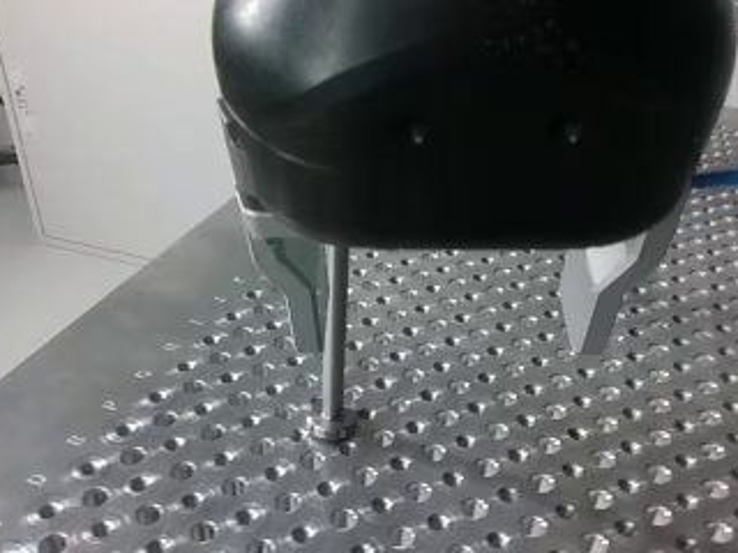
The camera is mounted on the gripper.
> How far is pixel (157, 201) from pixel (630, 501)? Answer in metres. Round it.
1.44m
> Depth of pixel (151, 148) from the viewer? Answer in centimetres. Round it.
148cm
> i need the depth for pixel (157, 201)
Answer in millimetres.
1550mm
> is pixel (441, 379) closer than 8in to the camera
no
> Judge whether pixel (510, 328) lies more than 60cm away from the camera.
no
